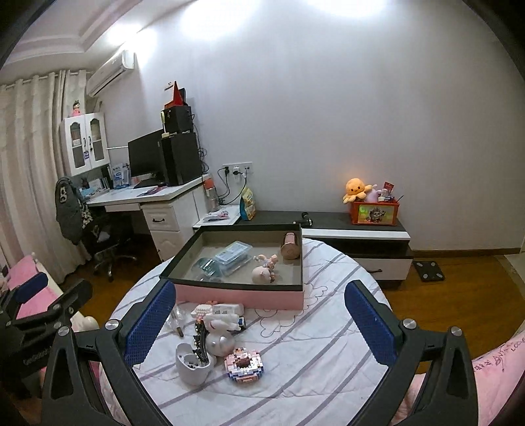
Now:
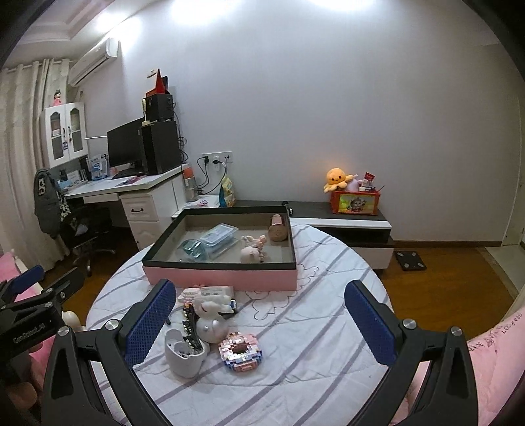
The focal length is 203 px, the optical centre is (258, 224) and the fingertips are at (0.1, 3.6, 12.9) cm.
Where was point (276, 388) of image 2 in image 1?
[272, 401]
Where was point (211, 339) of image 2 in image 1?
[218, 353]
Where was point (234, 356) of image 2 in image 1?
[237, 369]
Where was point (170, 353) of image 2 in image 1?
[180, 363]
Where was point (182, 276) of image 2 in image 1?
[196, 293]
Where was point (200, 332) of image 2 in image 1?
[208, 346]
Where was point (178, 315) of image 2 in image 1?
[191, 328]
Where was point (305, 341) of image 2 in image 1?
[305, 359]
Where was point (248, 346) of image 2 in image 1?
[250, 361]
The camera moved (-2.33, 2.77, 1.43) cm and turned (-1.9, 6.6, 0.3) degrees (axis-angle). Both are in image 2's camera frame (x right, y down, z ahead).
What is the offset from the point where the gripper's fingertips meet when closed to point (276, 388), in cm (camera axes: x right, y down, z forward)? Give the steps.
Match in image 1: (272, 401)
Lens distortion: large, but it mostly cancels out here
With the camera's turn undone = (272, 401) rotated by (1.9, -6.6, -0.3) degrees = (249, 389)
Parallax in x = 249 − 276 = -27 px
Pixels from centre = 249 − 258 = -9 px
Depth = (focal length × move right − pixels from centre × move ahead) / parallax = (203 × (-2.33) − (-9) × 1.43) / (-27) = (-472.99 − (-12.87)) / (-27) = -460.12 / (-27) = 17.0 cm
Right of the camera ≈ 1.9 cm
Down from the camera ≈ 18.3 cm
Offset = (right, down, depth) − fingertips = (1.9, 18.3, 17.0) − (0.1, 3.6, 12.9) = (1.8, 14.7, 4.1) cm
Would closing now pinch that exact spot? no
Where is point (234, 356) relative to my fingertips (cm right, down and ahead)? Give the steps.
Match in image 1: (237, 369)
Lens distortion: large, but it mostly cancels out here
With the camera's turn undone = (237, 369) rotated by (1.9, -6.6, -0.3) degrees = (214, 362)
Parallax in x = 214 − 234 = -20 px
Pixels from centre = 214 − 258 = -44 px
Depth = (focal length × move right − pixels from centre × move ahead) / parallax = (203 × (-2.33) − (-44) × 1.43) / (-20) = (-472.99 − (-62.92)) / (-20) = -410.07 / (-20) = 20.5 cm
Right of the camera ≈ -2.9 cm
Down from the camera ≈ 15.9 cm
Offset = (right, down, depth) − fingertips = (-2.9, 15.9, 20.5) − (0.1, 3.6, 12.9) = (-3.0, 12.3, 7.6) cm
Would closing now pinch that exact spot? no
